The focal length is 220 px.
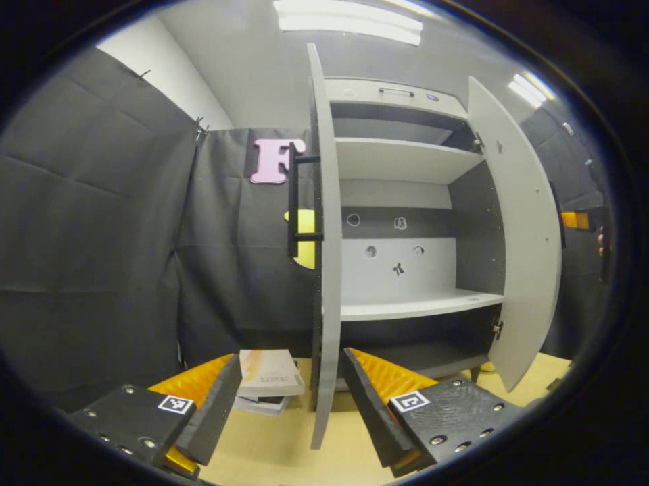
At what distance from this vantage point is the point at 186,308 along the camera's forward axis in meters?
0.818

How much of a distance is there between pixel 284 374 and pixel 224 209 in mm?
847

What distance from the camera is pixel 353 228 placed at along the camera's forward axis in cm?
74.8

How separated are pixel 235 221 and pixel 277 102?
231.8cm

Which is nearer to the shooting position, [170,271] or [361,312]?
[361,312]

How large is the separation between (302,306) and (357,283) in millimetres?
307

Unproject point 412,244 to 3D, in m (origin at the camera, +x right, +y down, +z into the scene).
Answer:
(0.324, 0.003, 0.745)

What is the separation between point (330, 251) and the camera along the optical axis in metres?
0.193

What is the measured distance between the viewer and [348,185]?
0.764 metres

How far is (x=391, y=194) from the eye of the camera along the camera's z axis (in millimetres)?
762

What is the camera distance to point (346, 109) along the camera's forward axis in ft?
1.818

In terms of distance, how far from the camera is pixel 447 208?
2.498 ft

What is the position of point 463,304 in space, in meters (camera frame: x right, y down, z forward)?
(0.357, 0.166, 0.440)

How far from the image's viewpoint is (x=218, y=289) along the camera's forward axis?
0.868 metres

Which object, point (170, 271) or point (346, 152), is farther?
point (170, 271)

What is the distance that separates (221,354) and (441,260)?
107.7 centimetres

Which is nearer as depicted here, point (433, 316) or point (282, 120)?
point (433, 316)
